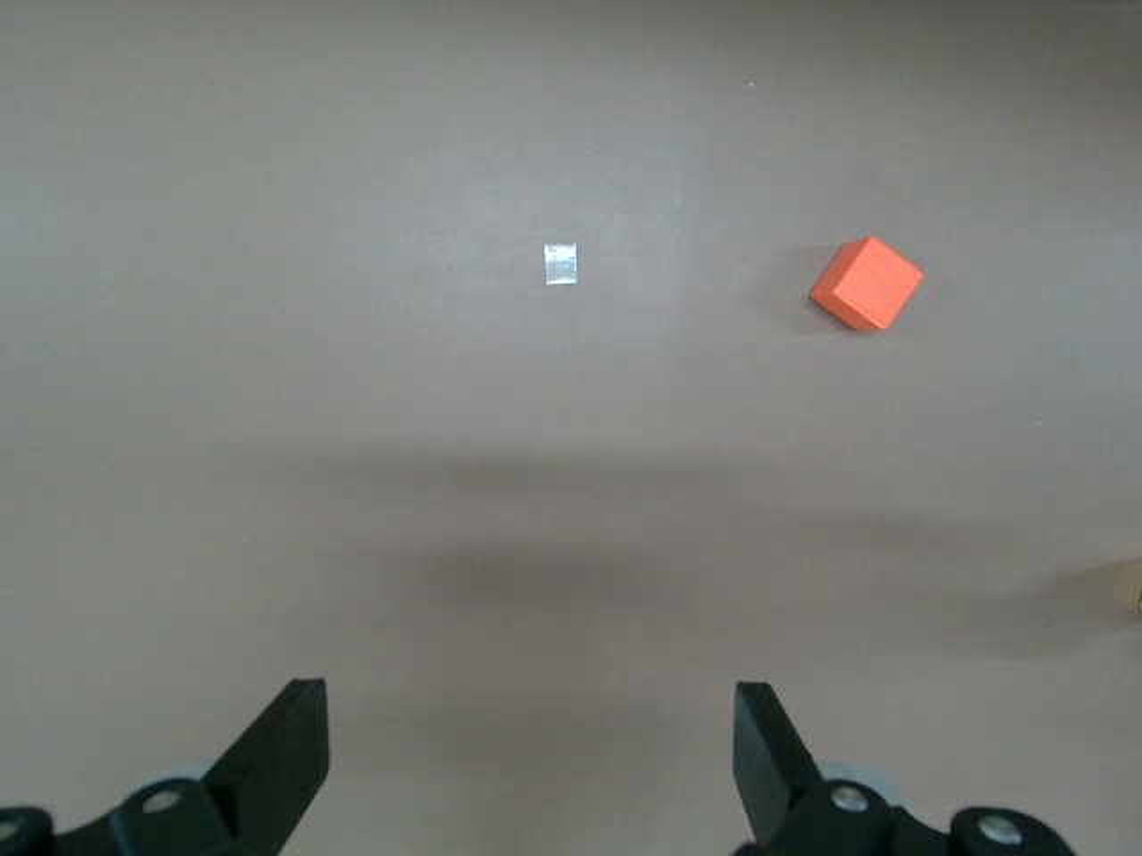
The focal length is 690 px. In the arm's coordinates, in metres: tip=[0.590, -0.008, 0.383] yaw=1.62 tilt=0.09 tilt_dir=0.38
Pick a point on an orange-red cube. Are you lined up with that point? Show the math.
Orange-red cube: pixel (869, 280)
Where the gripper would land: (549, 429)
Gap right in the image ≈ 0.235 m
Gap up in the image ≈ 0.110 m
Image right, in the arm's axes = (cos(yaw), sin(yaw)) = (cos(1.62), sin(1.62)) = (-0.049, 0.999)
Image up, in the arm's axes = (-sin(yaw), cos(yaw)) = (-0.999, -0.049)
Move = gap right × image right + gap up × image up = 0.235 × (-0.049, 0.999) + 0.110 × (-0.999, -0.049) = (-0.121, 0.229) m
Target = tip + move = (0.590, -0.008) + (-0.121, 0.229) = (0.469, 0.221) m
Distance to move = √((-0.121)² + 0.229²) = 0.259 m
Lined up (within 0.02 m)? 0.259 ≥ 0.02, so no
